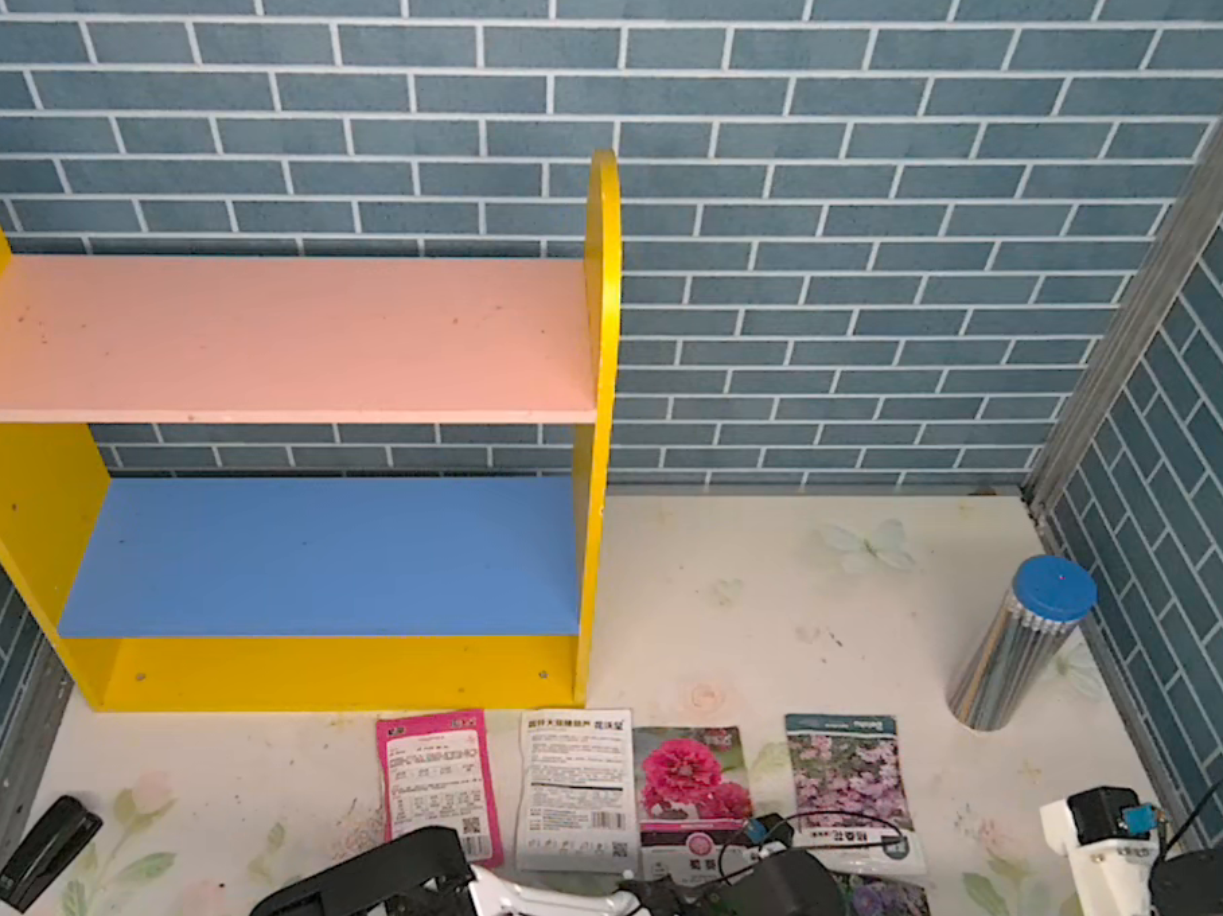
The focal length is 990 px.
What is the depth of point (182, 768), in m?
0.98
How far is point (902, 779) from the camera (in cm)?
97.7
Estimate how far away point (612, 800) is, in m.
0.97
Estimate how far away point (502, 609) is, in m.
0.93
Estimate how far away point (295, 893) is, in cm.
52.1
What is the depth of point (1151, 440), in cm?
107.0
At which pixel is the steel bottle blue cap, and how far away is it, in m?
(1027, 628), 0.901 m
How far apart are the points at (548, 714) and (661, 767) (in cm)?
12.6
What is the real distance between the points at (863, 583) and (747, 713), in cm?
24.4
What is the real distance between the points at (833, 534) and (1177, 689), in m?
0.39
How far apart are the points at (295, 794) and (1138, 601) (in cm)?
92.9
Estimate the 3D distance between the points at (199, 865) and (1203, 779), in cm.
98.6
